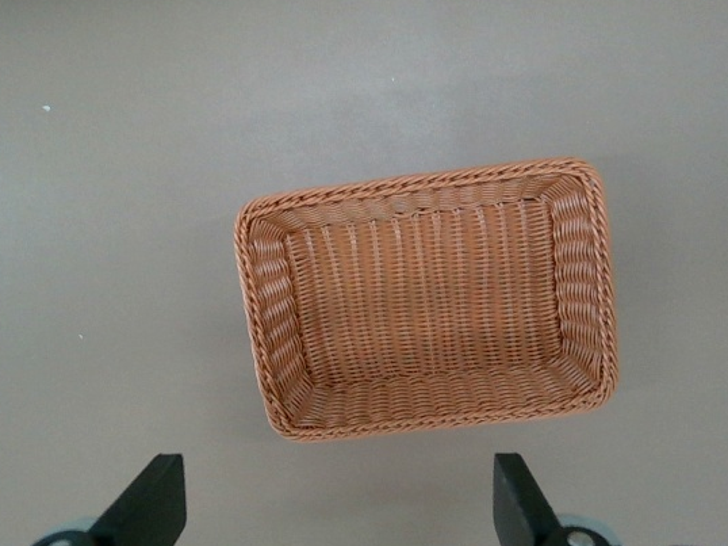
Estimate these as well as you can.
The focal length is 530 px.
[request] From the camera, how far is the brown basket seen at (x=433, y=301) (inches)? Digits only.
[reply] 22.0
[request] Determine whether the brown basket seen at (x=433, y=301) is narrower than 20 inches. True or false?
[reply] true
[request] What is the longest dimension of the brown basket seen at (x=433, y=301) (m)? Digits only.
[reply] 0.342
